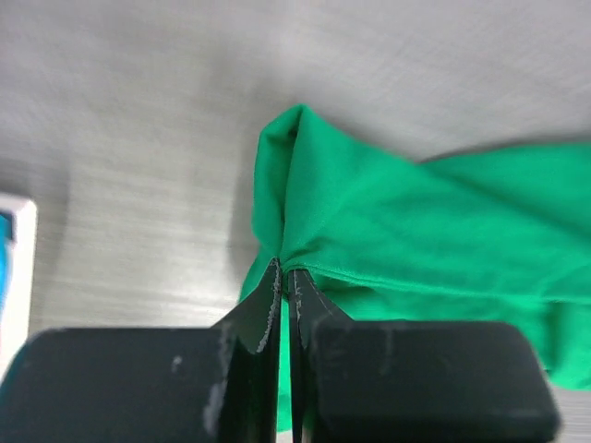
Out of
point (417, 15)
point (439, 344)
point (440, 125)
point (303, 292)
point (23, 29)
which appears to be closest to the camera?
point (439, 344)

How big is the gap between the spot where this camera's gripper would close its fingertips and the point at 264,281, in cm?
2.8

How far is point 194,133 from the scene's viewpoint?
0.213m

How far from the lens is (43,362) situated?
0.032 m

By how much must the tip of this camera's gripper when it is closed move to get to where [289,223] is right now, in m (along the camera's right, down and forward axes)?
(0.000, -0.018, 0.044)

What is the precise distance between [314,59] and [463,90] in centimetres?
10.1

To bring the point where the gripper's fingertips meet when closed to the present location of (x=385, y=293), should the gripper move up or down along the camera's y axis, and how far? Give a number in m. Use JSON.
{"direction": "down", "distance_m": 0.032}

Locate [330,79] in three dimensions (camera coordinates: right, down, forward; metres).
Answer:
(0.020, -0.086, 0.217)

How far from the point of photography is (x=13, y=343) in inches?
8.69

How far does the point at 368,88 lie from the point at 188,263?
0.530 feet

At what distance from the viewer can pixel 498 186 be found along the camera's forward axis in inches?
10.05

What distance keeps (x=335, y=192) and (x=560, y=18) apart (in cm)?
18.5

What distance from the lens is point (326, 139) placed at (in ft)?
0.685

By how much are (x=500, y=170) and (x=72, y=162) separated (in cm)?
27.5

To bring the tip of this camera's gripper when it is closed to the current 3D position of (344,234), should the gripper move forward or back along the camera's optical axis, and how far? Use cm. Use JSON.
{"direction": "forward", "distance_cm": 8.5}

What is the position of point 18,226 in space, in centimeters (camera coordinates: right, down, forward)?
(-15.3, 0.2, 19.7)

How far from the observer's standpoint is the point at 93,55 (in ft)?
0.624

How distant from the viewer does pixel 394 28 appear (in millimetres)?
213

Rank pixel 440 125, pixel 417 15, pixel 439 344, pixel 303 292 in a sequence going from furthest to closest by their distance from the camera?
pixel 440 125
pixel 417 15
pixel 303 292
pixel 439 344

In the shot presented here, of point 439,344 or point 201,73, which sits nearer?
point 439,344

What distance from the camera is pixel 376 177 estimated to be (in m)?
0.226

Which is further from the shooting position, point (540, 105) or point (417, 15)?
point (540, 105)

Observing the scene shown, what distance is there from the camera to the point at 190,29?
19.4cm

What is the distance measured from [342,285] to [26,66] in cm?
22.4

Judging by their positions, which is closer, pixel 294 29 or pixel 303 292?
pixel 303 292

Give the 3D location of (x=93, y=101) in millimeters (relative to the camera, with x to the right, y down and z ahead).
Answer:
(-112, -67, 198)

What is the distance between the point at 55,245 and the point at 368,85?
0.710 ft
